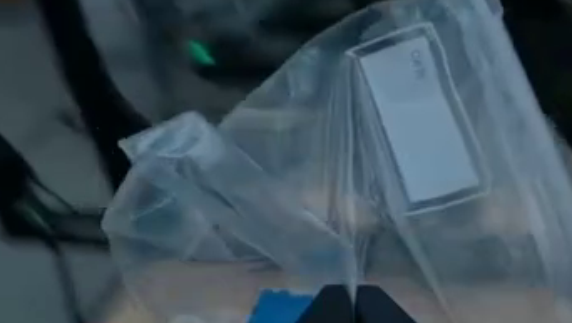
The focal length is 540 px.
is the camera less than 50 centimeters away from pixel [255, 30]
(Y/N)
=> N.
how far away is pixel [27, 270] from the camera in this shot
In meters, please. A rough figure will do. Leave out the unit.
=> 2.06
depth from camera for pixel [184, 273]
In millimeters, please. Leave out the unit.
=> 153
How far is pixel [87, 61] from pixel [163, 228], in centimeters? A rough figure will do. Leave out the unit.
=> 53
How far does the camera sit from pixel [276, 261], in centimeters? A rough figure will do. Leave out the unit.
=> 14
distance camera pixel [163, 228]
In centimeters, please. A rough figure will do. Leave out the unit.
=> 16
